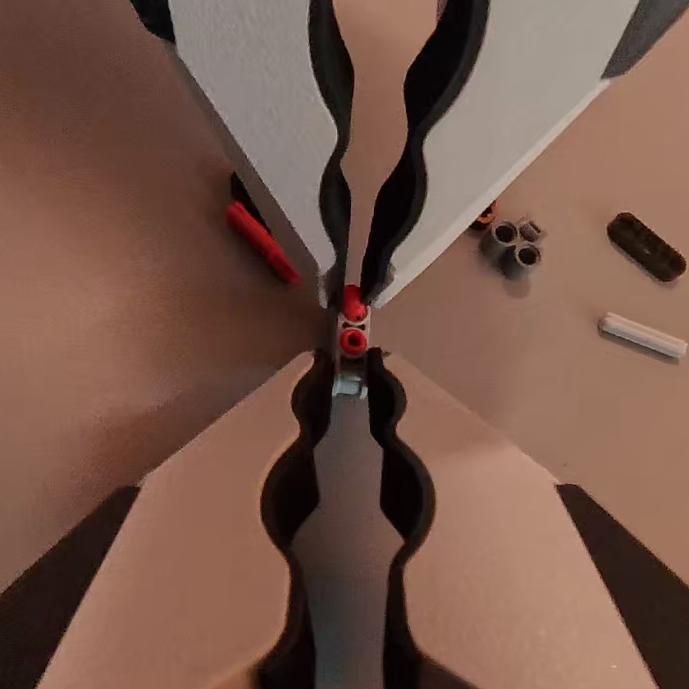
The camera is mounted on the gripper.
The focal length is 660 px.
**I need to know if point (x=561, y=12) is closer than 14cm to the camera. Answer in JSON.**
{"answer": true}

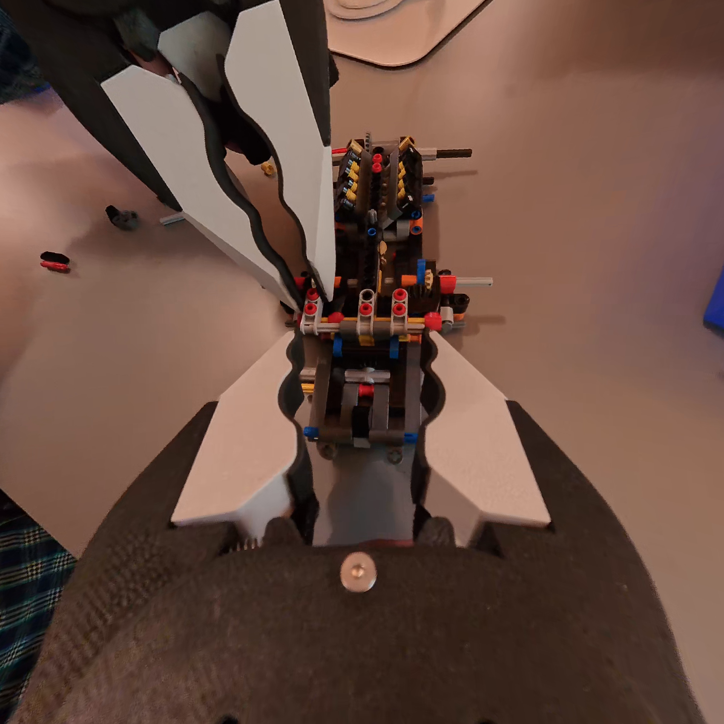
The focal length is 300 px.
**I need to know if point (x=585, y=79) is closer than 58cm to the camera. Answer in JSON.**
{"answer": true}

